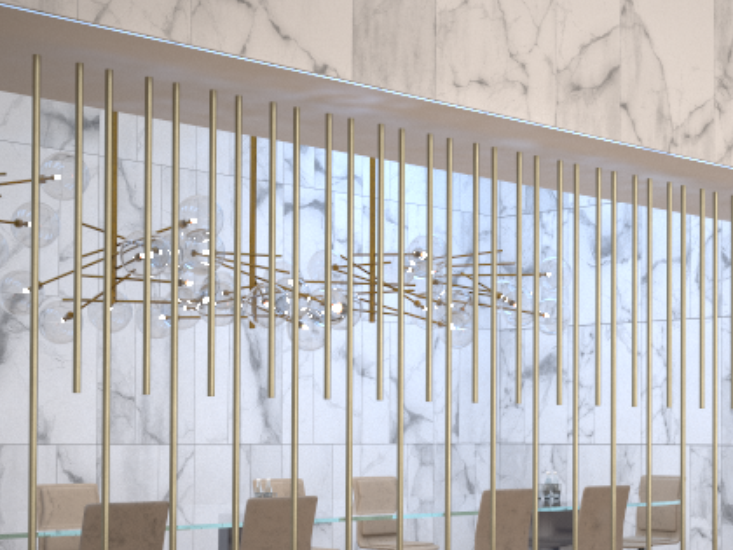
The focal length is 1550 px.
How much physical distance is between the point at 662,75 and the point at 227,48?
216 cm

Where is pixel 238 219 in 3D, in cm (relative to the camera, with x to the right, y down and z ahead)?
(-41, -18, 516)

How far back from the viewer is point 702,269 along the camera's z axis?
6.83 m

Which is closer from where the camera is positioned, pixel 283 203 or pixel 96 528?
pixel 96 528

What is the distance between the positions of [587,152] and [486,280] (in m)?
10.7

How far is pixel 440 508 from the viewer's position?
416 inches

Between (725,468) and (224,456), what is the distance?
477cm

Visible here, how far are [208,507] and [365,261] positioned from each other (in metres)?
5.36

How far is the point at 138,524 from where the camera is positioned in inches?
320

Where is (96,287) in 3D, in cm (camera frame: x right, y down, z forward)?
(-231, 12, 1378)

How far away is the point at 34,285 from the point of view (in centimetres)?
466

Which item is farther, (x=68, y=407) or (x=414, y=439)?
(x=414, y=439)

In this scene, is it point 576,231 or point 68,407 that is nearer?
point 576,231

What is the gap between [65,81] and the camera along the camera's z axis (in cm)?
530

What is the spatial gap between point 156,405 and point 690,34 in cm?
858

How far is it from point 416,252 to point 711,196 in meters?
3.47

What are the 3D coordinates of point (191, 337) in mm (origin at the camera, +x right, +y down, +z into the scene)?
(-1580, 581, 14379)

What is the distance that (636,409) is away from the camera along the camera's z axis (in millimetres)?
15515

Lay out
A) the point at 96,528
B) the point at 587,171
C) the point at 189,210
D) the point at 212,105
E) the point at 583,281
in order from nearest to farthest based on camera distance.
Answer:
the point at 212,105, the point at 587,171, the point at 96,528, the point at 189,210, the point at 583,281

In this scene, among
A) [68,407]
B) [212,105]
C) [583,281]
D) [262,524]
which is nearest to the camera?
[212,105]

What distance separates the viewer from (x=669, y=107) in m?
6.30

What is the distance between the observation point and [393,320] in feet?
52.6

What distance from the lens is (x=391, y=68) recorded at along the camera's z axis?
5291mm
